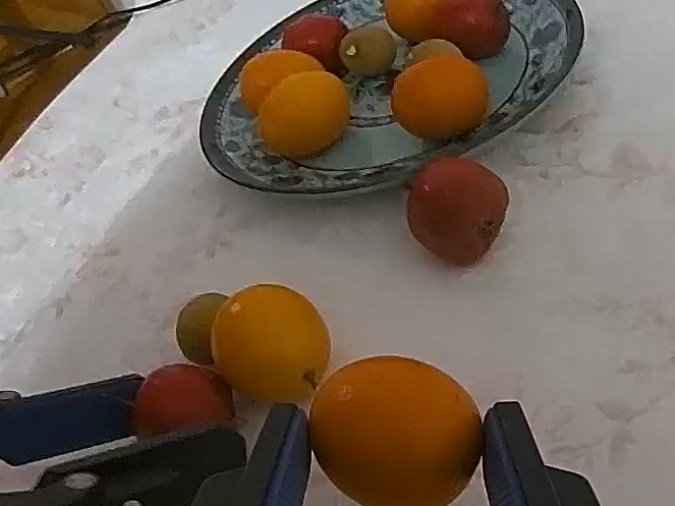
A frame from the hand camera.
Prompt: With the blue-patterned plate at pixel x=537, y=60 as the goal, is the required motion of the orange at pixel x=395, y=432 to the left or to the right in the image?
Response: right

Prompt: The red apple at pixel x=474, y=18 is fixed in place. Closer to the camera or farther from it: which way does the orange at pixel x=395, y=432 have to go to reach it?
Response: farther

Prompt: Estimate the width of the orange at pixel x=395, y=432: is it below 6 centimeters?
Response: yes

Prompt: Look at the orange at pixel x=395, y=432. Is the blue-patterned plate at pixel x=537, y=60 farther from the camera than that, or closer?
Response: farther

